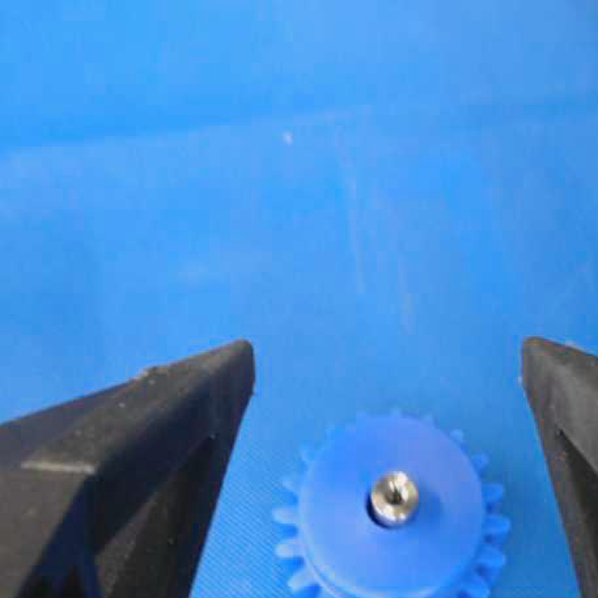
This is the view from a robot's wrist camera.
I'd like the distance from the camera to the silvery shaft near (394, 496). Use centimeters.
21.3cm
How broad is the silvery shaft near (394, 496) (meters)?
0.012m
